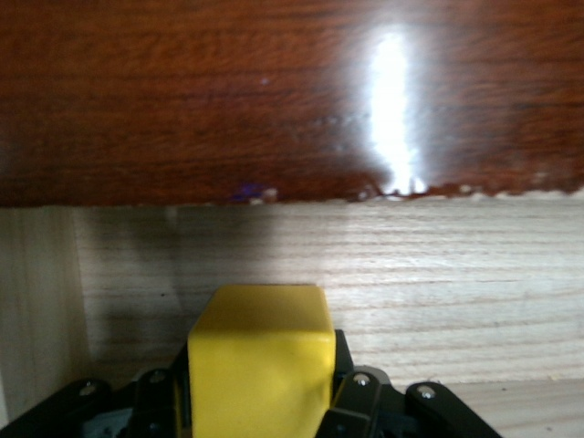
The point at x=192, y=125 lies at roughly 74 mm from the camera.
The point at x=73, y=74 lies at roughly 72 mm from the camera.
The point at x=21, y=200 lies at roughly 74 mm from the camera.
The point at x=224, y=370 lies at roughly 118 mm from the camera.
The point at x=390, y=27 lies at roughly 74 mm from the camera.
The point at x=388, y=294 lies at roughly 172 mm from the camera.
